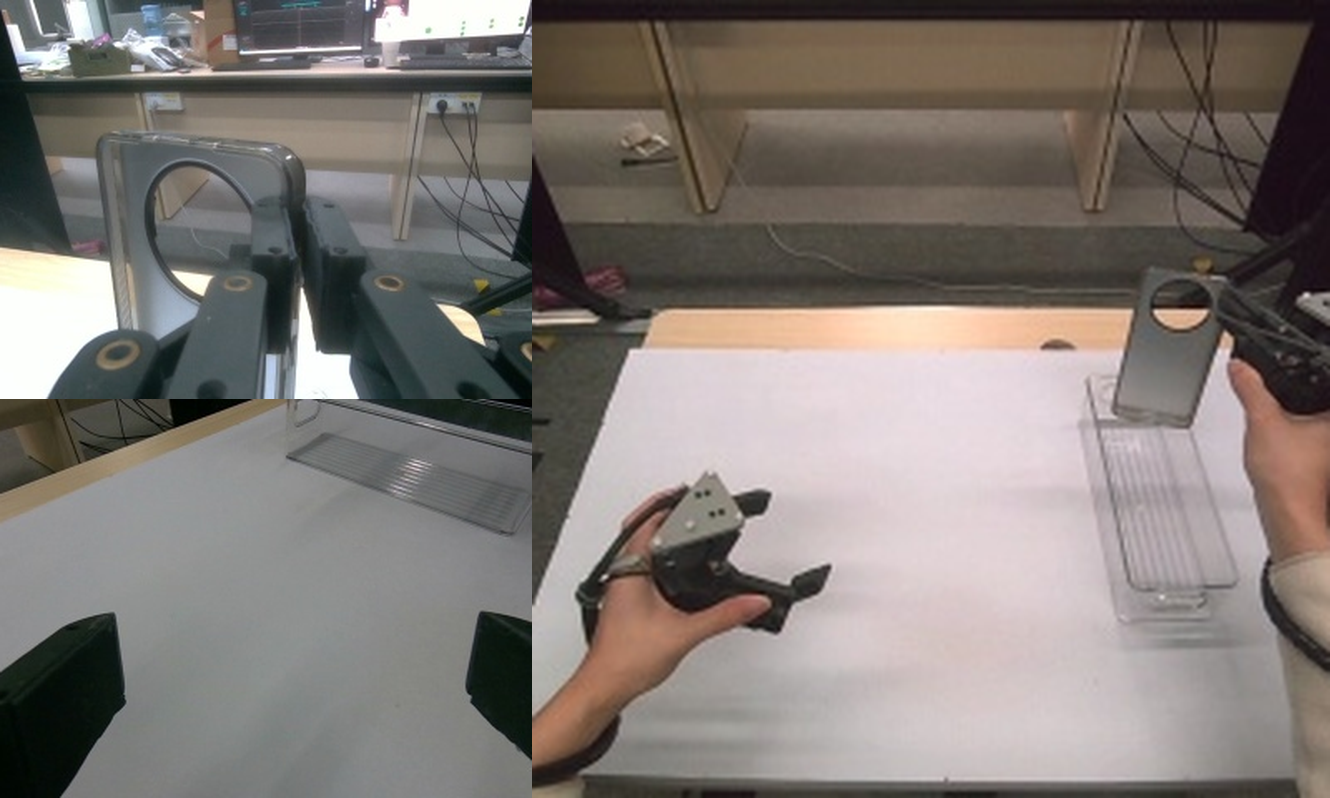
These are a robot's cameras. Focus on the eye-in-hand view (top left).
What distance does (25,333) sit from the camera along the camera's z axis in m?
0.386

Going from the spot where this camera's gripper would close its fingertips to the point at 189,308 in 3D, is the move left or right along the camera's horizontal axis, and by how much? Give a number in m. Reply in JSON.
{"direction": "left", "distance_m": 0.045}

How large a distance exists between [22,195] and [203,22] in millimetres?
1105

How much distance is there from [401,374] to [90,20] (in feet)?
15.041

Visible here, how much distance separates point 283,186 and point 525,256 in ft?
4.802

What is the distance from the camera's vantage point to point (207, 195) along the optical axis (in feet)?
7.077

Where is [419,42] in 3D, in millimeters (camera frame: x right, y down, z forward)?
(676, -692, 1595)

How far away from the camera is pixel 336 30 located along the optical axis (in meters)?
1.642

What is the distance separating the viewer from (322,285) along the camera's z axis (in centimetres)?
7.8

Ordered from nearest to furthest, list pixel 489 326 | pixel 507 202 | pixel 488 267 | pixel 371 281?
pixel 371 281 < pixel 489 326 < pixel 488 267 < pixel 507 202

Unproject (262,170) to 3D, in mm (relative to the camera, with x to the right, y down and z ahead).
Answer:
(-2, -10, 128)

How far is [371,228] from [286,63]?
35.18 inches

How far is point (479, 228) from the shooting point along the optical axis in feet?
5.727

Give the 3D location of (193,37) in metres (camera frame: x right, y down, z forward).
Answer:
(-0.356, -0.797, 1.765)

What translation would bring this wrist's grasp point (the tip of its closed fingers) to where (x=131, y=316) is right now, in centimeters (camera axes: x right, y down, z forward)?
(-7.7, 5.5, 7.6)

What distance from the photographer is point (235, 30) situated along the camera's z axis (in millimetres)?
1718

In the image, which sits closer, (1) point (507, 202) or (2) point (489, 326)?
(2) point (489, 326)

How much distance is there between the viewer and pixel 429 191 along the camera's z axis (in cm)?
206.0

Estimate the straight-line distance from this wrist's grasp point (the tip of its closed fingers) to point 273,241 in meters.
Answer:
0.030

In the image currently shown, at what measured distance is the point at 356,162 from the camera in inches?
63.13

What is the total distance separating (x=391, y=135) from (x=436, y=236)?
56.5cm

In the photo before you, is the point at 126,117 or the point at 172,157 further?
the point at 126,117

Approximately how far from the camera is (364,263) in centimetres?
7.6

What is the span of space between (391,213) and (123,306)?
1.905 m

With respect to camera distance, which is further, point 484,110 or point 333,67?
point 333,67

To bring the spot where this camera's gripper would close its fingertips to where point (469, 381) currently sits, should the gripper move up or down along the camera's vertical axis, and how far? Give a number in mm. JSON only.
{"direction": "down", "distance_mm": 17}

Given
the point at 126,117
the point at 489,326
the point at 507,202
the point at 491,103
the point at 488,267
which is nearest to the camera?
the point at 489,326
